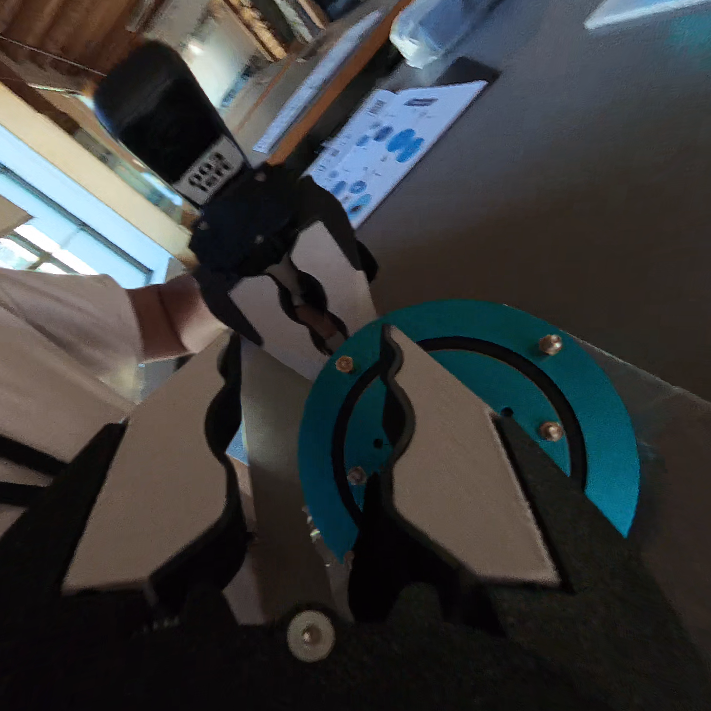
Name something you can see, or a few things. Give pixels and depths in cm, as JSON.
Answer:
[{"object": "white sheet", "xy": [388, 146], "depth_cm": 51.1}, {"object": "blue disc assembly", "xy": [570, 386], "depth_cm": 15.5}]

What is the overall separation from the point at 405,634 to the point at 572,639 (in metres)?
0.02

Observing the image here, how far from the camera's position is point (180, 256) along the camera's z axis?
15.300 feet

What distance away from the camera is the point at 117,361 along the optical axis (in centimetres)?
39.2

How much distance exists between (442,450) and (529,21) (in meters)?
0.53

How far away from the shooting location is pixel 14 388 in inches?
10.62

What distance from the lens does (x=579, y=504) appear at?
0.08 meters

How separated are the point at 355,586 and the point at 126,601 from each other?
11.7 centimetres

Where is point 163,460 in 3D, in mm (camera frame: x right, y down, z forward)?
(-38, 21, 77)

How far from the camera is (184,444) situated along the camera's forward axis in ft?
0.27

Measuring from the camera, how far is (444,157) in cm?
40.8

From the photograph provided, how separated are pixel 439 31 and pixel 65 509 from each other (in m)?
0.66

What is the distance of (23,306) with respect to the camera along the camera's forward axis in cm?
33.5

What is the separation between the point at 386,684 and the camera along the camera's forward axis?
0.05 metres

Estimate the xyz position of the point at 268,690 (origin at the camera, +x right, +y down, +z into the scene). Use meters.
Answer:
(-0.010, 0.038, 0.044)
